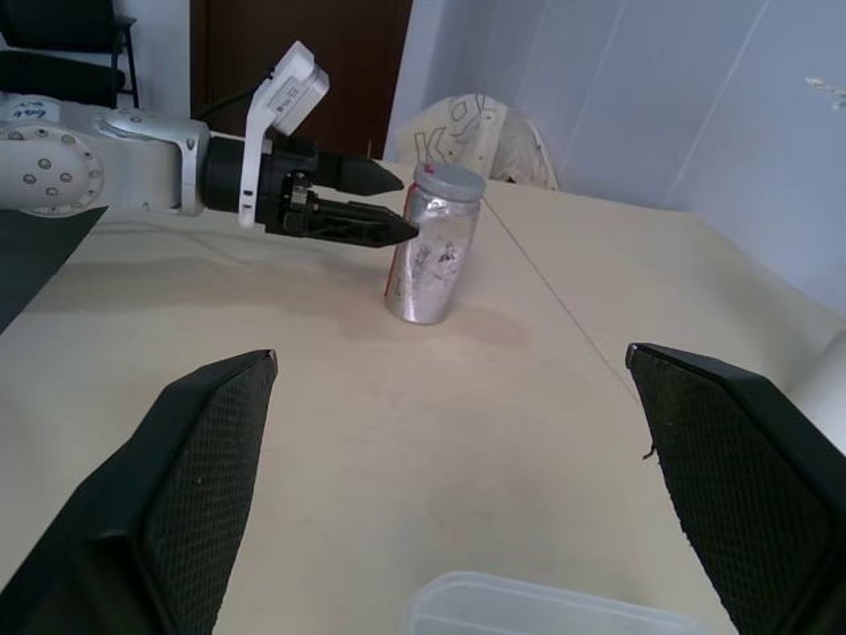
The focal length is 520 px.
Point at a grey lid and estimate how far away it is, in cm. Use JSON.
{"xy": [451, 181], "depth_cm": 33.7}
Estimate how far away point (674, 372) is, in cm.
8.6
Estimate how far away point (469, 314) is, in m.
0.420
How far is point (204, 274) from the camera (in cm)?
38.0
